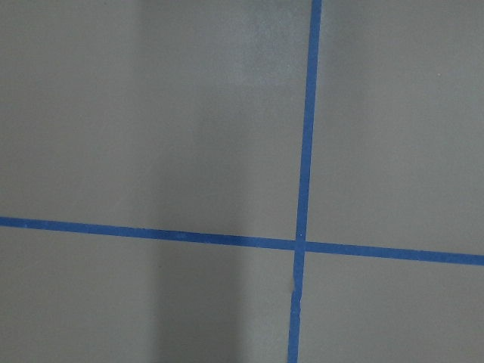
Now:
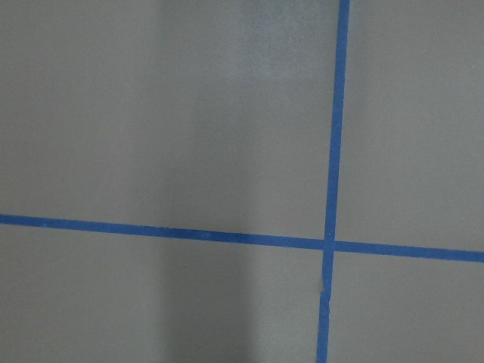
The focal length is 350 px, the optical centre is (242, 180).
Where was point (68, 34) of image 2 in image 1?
[50, 41]
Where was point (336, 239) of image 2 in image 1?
[306, 240]
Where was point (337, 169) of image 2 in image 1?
[308, 172]
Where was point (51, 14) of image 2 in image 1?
[34, 21]
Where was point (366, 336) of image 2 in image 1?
[336, 335]
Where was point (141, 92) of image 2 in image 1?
[120, 97]
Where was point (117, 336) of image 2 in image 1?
[94, 335]
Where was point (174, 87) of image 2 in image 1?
[152, 92]
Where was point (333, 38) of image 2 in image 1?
[305, 46]
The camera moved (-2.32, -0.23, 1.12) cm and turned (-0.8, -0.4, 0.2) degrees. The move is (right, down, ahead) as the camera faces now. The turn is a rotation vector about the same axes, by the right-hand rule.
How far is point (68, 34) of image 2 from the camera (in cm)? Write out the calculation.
Same point in image 1: (50, 41)
Lens distortion: small
Corrected for the turn = (50, 41) rotated by (0.8, 0.4, -0.2) degrees = (52, 37)
Disparity in x = 52 - 68 = -16 px
Pixels from centre = 52 - 242 = -190 px
Depth = (focal length · move right - pixels from centre · move ahead) / disparity = (350 · (-2.32) - (-190) · 1.12) / (-16) = (-812 - (-212.8)) / (-16) = -599.2 / (-16) = 37.5 cm
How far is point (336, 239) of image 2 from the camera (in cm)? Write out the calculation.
Same point in image 1: (306, 240)
Lens distortion: small
Corrected for the turn = (306, 240) rotated by (0.8, 0.4, -0.2) degrees = (309, 235)
Disparity in x = 309 - 336 = -27 px
Pixels from centre = 309 - 242 = 67 px
Depth = (focal length · move right - pixels from centre · move ahead) / disparity = (350 · (-2.32) - 67 · 1.12) / (-27) = (-812 - 75.04) / (-27) = -887.04 / (-27) = 32.9 cm
